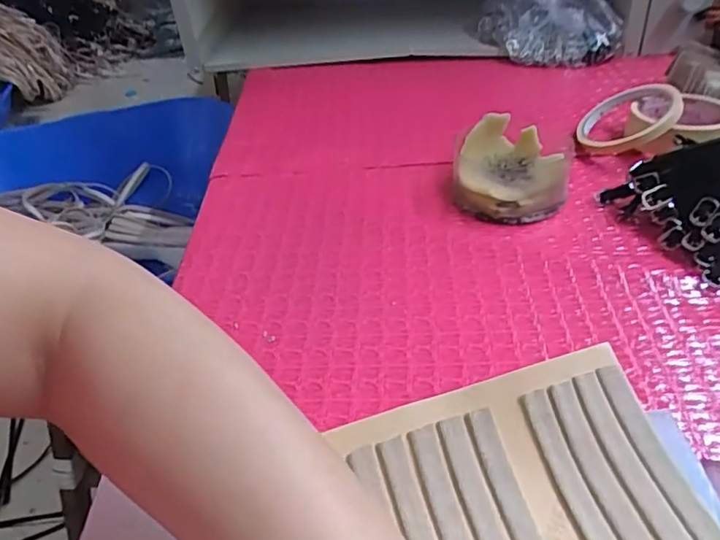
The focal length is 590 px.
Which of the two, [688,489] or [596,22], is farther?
[596,22]

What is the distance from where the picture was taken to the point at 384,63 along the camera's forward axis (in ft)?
2.595

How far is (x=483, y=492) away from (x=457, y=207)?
29.6cm

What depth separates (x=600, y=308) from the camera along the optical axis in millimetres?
387

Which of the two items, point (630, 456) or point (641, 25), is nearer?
point (630, 456)

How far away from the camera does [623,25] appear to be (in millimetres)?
719

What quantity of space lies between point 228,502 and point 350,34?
0.883 meters

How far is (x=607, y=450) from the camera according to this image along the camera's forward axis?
24.0cm

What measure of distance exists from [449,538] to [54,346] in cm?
15.9

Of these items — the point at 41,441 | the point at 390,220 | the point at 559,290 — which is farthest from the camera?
the point at 41,441

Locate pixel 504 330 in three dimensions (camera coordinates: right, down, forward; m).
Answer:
(0.093, 0.039, 0.378)

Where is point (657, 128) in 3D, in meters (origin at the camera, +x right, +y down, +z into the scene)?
(0.255, -0.121, 0.504)

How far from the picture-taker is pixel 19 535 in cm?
108.8

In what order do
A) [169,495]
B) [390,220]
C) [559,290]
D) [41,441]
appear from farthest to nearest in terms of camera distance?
1. [41,441]
2. [390,220]
3. [559,290]
4. [169,495]

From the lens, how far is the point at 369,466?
242mm

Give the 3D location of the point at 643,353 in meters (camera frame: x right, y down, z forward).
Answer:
(0.172, 0.051, 0.356)

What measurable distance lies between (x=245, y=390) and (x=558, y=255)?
0.310 m

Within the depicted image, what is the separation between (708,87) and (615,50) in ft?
0.599

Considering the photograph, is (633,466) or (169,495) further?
(633,466)

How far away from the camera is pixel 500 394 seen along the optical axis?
0.826ft

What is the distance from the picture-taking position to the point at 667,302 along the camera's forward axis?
389 mm

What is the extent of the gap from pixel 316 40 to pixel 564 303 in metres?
0.742

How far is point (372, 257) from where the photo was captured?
1.458ft
